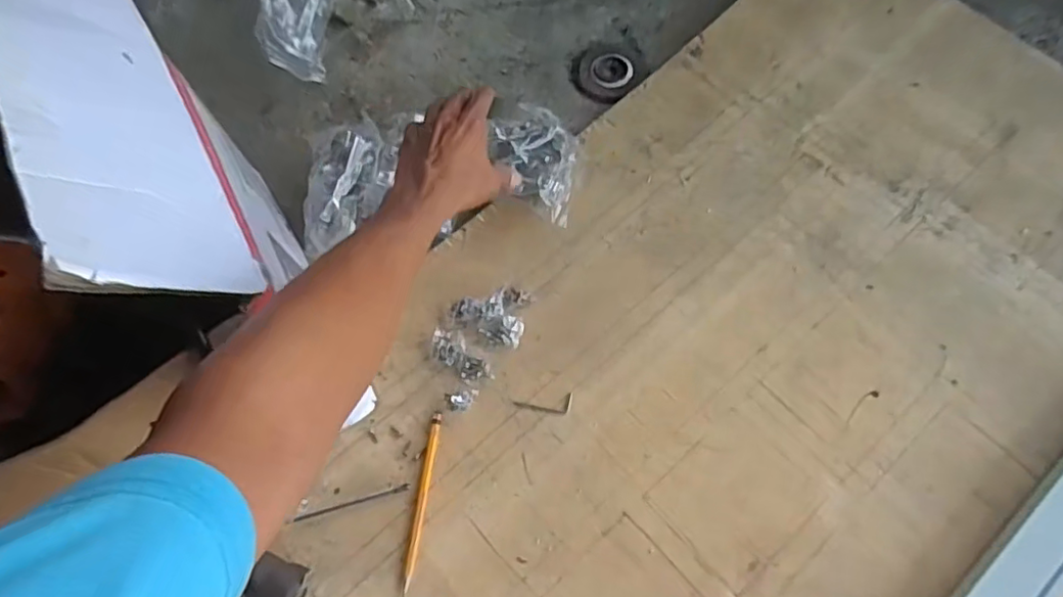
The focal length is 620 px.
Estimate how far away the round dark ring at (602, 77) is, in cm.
71.6
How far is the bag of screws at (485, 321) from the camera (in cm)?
58.5
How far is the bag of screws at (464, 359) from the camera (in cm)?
57.1
